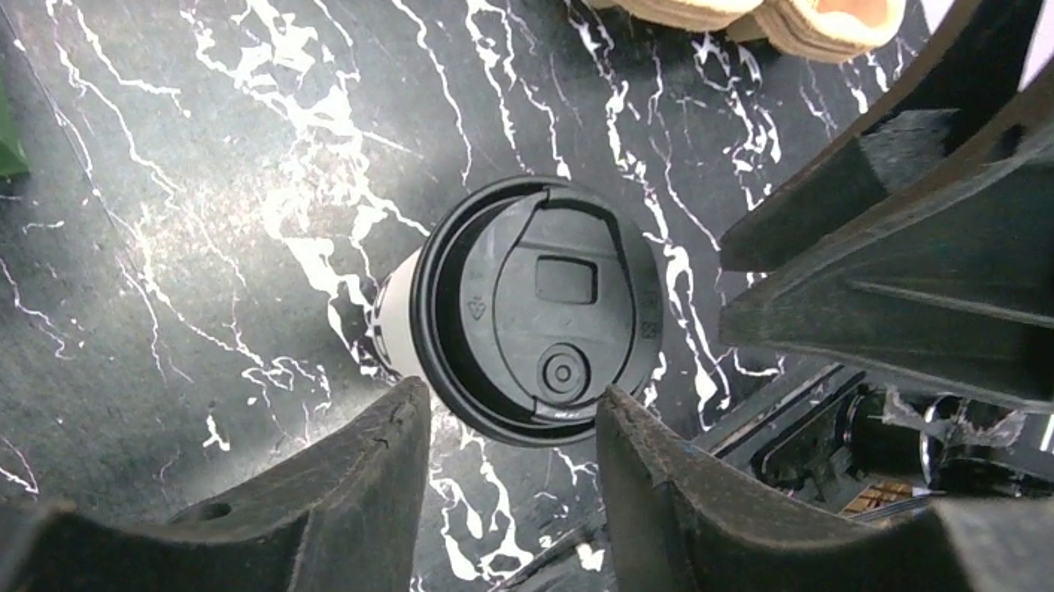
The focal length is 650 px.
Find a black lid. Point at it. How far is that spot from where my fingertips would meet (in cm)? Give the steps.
Where the fingertips would meet: at (510, 396), depth ~ 14.9 cm
Black lid: at (534, 298), depth ~ 19.5 cm
Ahead = object depth - fingertip depth = 19.5 - 14.9 = 4.6 cm
Right of the fingertips ~ 0.7 cm
Down from the fingertips ~ -2.4 cm
Distance = sqrt(ahead**2 + right**2 + down**2) = sqrt(4.6**2 + 0.7**2 + (-2.4)**2) = 5.2 cm
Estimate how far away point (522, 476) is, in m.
0.331
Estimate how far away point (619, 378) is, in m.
0.203
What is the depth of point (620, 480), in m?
0.114
